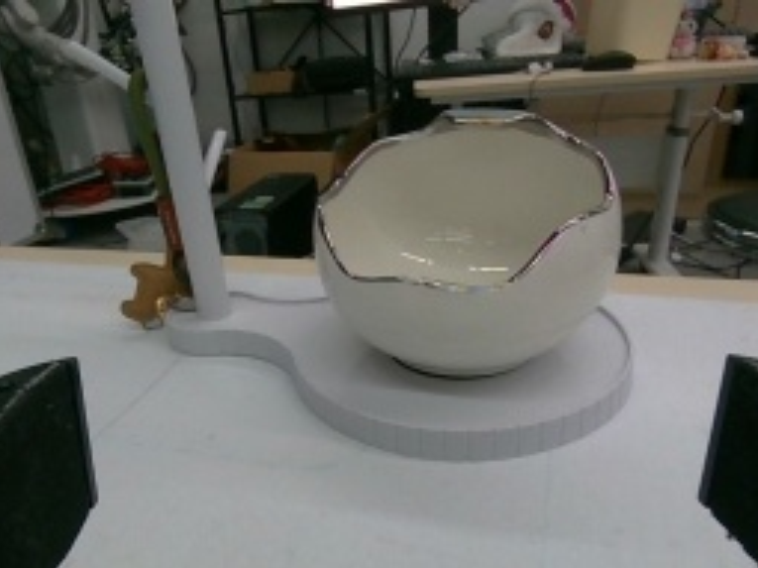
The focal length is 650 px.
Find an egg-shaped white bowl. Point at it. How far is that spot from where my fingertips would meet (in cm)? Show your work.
Where the fingertips would meet: at (377, 393), depth ≈ 11.2 cm
Egg-shaped white bowl: at (468, 221), depth ≈ 33.6 cm
Ahead = object depth − fingertip depth = 33.6 − 11.2 = 22.4 cm
Right of the fingertips ≈ 6.5 cm
Down from the fingertips ≈ -7.6 cm
Straight-line distance = √(ahead² + right² + down²) = √(22.4² + 6.5² + (-7.6)²) = 24.5 cm
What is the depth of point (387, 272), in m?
0.33
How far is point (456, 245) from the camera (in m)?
0.34
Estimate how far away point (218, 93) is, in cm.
316.2
